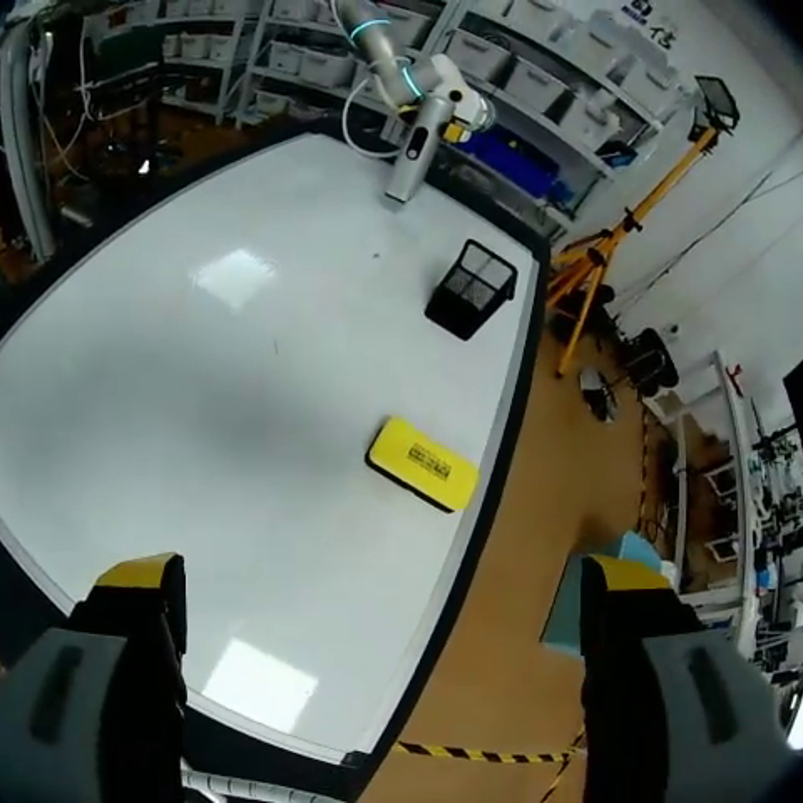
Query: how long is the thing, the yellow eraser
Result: 11.1 cm
